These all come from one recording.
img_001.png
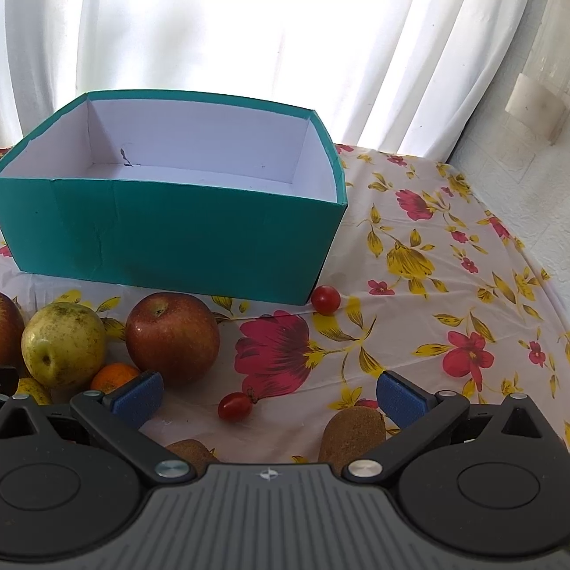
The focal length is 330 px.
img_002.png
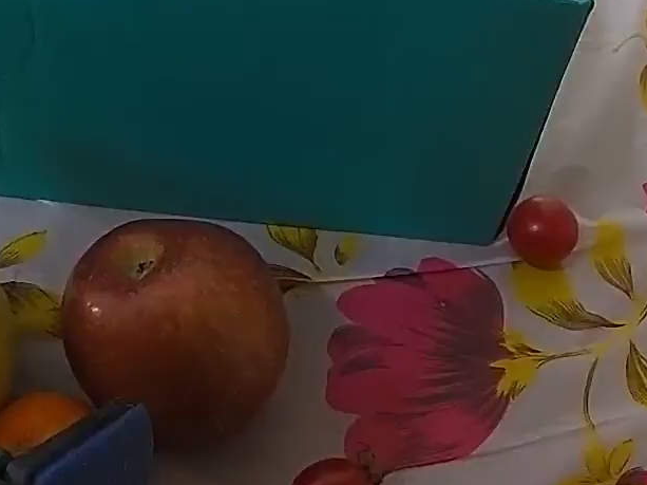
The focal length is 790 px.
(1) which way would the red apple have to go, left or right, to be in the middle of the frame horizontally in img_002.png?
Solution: right
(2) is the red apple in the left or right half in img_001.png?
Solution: left
